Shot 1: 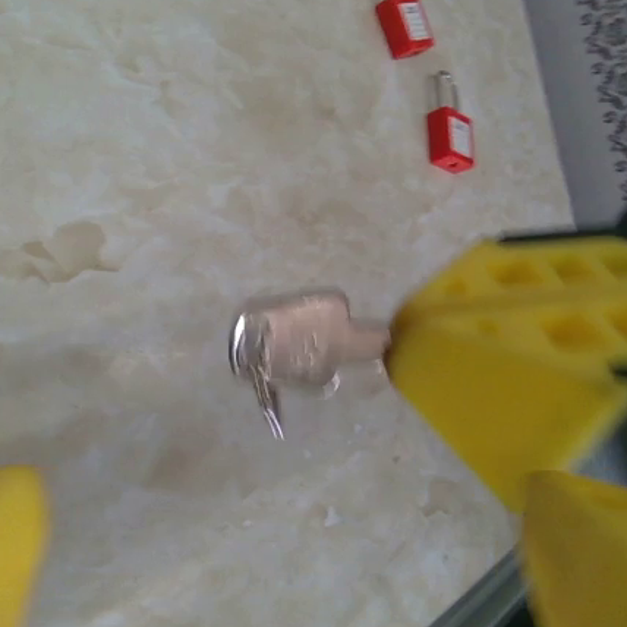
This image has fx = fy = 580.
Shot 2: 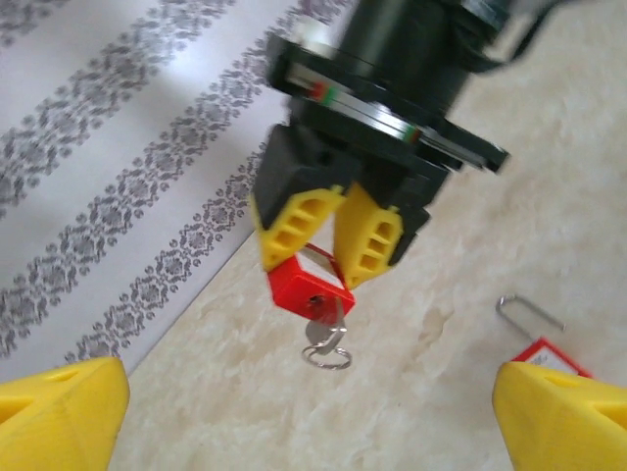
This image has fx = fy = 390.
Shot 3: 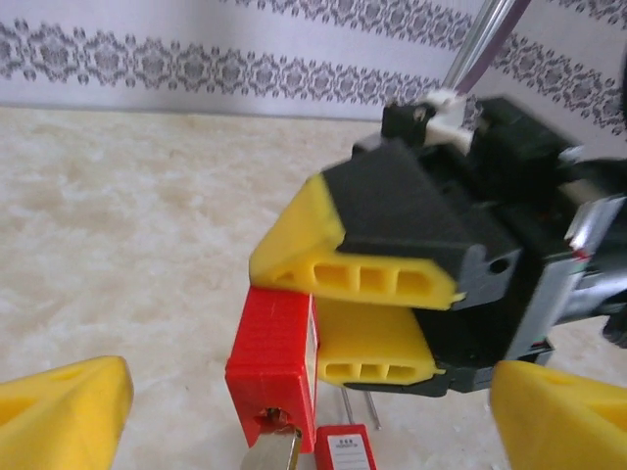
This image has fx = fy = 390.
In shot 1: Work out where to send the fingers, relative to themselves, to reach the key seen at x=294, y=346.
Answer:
To bring the fingertips to the key seen at x=294, y=346, the gripper must move 0.2 centimetres to the right, 1.4 centimetres up and 2.4 centimetres forward.
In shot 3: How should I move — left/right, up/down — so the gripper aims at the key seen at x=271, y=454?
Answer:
In the wrist camera view, aligning the jaws with the key seen at x=271, y=454 takes a move of 1.0 centimetres to the left and 2.1 centimetres down.
